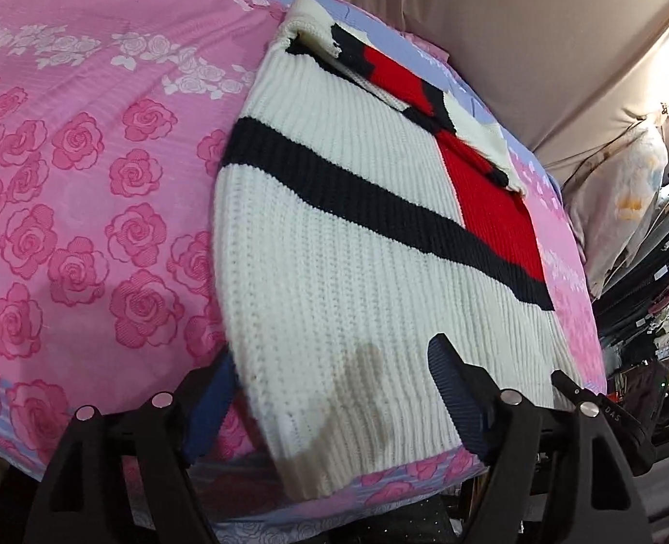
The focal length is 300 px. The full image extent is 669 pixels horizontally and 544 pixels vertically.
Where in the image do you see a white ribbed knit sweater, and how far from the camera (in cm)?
(337, 244), 15.5 cm

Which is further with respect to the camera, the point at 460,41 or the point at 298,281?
the point at 460,41

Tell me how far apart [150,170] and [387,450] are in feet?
0.588

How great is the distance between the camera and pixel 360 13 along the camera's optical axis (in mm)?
417

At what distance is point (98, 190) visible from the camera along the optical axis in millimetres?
102

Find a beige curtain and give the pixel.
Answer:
(506,17)

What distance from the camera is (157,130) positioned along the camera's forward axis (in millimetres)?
125

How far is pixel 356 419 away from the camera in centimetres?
12.1

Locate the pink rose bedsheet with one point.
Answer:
(71, 186)

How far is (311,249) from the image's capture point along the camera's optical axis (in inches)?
5.65

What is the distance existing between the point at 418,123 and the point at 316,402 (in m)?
0.271

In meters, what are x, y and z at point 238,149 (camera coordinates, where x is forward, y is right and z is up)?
(0.140, -0.051, 0.064)

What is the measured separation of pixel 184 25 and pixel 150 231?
221 mm

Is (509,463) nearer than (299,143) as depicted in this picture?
Yes

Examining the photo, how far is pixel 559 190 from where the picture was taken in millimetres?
721

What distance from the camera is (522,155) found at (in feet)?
2.052

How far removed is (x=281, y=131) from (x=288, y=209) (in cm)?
5.6

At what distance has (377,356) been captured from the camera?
140 millimetres

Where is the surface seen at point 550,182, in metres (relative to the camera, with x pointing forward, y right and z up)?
(0.715, 0.679, 0.273)

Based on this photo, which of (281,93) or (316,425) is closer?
(316,425)
